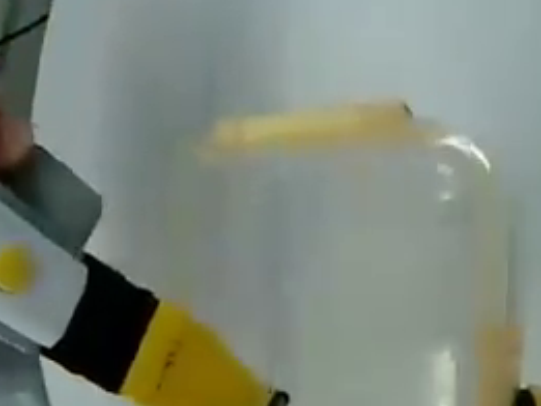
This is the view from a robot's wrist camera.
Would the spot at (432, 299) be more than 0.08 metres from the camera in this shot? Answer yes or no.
yes
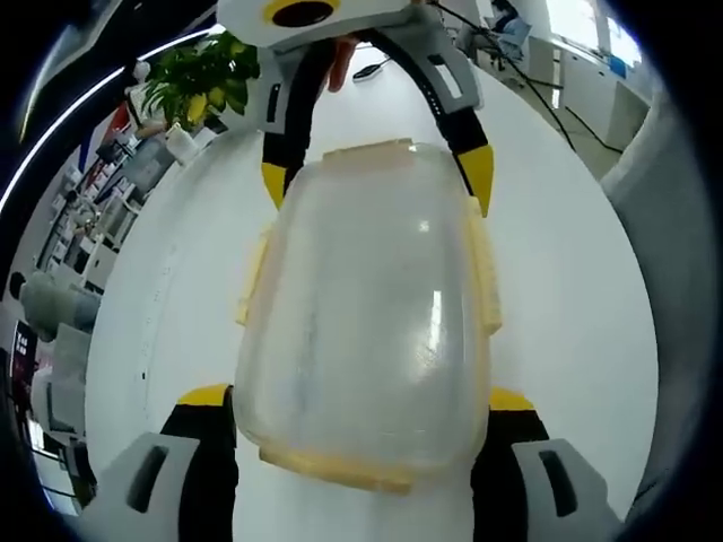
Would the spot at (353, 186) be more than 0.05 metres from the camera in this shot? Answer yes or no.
yes
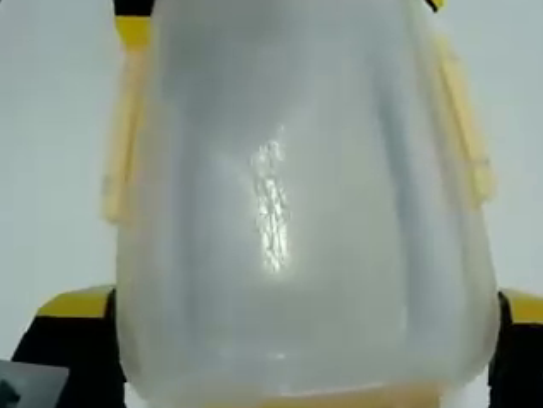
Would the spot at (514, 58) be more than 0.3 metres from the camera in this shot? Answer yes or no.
no
